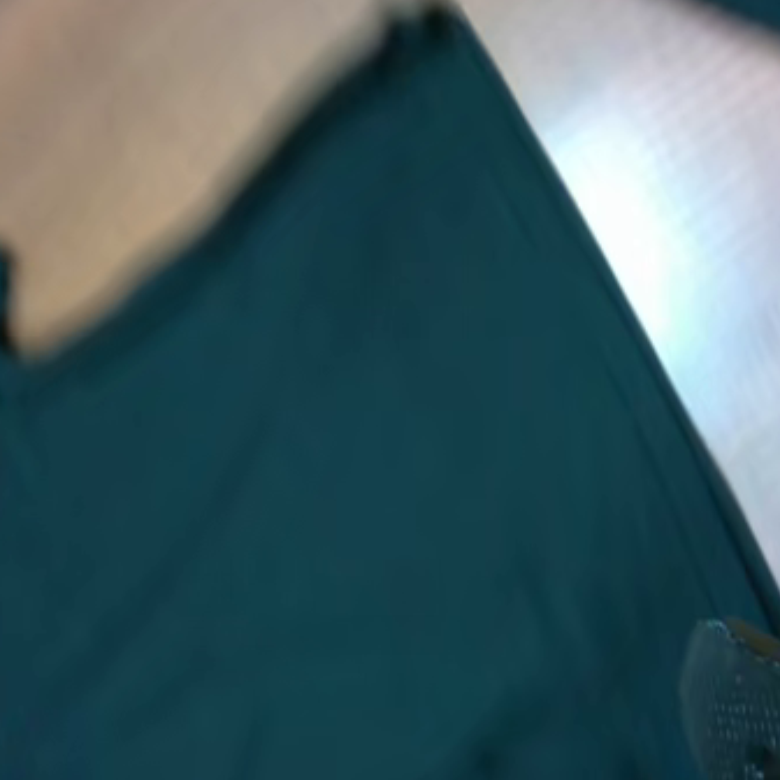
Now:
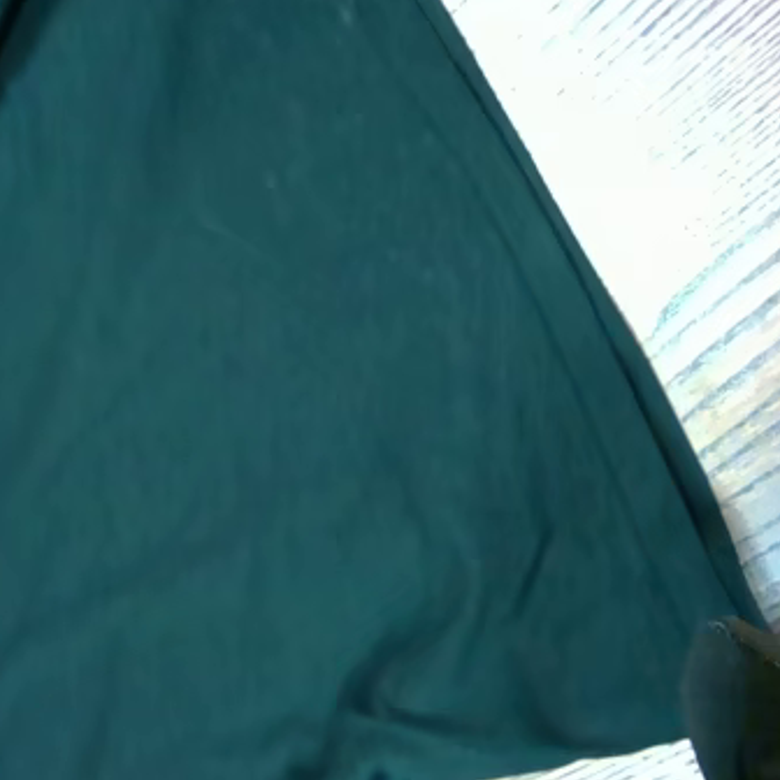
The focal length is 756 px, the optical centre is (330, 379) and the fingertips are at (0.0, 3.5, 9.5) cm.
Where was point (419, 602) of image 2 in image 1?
[537, 681]
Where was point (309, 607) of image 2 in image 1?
[441, 681]
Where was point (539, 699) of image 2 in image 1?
[640, 773]
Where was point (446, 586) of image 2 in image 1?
[561, 669]
